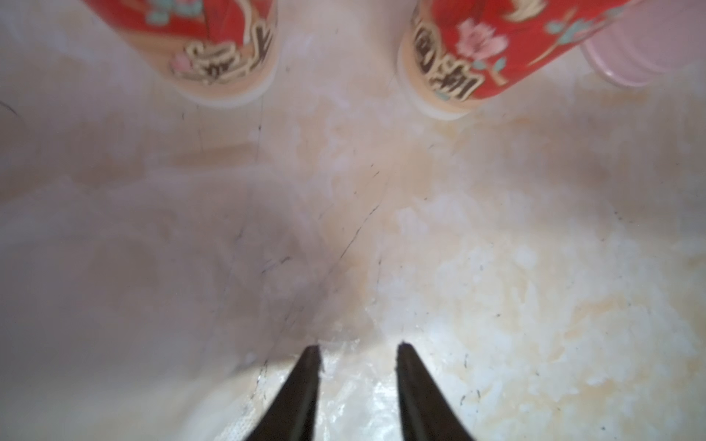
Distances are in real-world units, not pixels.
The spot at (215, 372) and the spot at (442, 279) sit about 5 inches from each other.
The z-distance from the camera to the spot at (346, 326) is 5 inches.
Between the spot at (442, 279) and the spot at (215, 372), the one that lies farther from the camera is the spot at (442, 279).
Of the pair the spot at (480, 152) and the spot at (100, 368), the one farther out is the spot at (480, 152).
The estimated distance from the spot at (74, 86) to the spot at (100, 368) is 5 inches.
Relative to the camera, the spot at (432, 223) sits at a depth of 6 inches.
